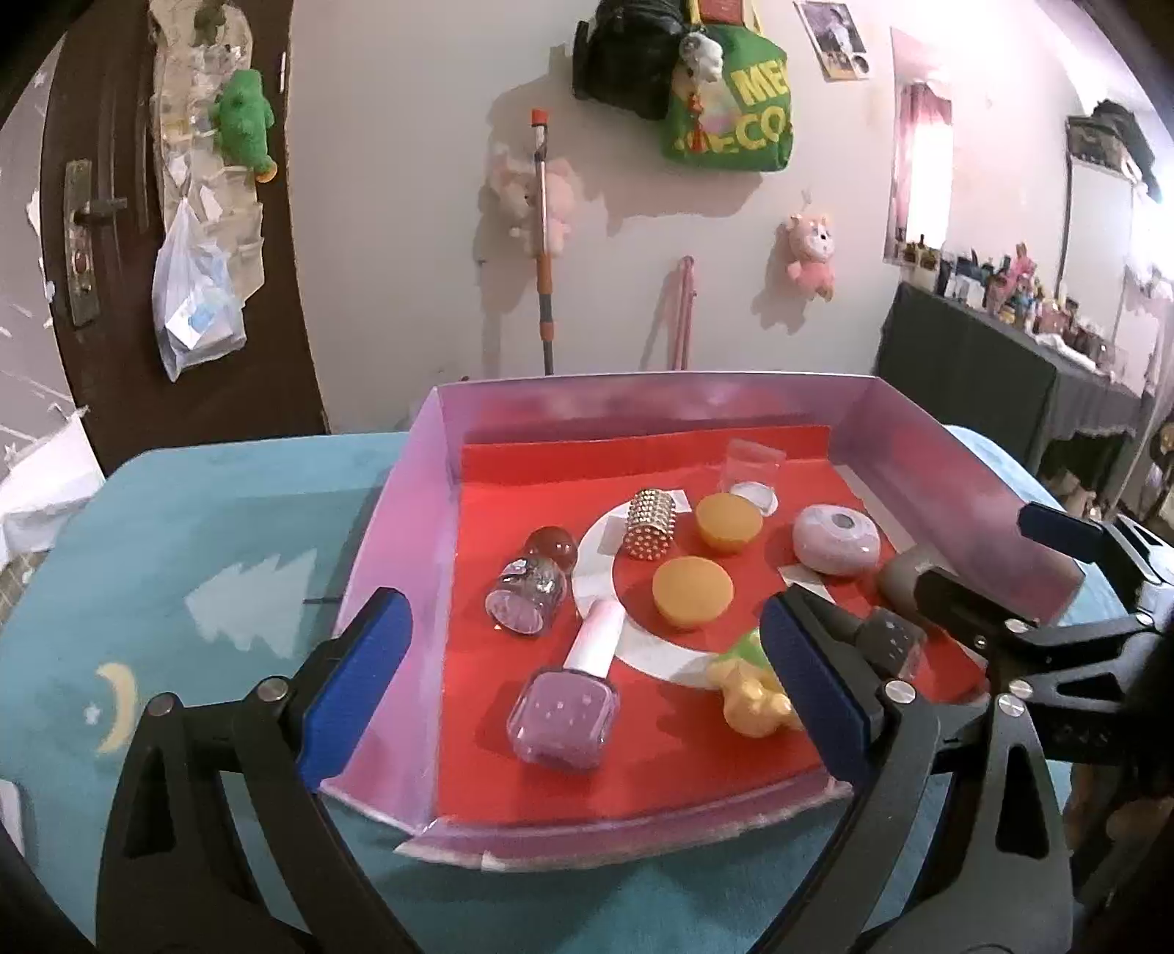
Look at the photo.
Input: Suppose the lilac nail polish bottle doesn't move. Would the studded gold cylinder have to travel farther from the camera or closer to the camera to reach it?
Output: closer
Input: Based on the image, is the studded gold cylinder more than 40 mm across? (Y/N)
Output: N
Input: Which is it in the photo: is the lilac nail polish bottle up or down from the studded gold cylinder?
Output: down
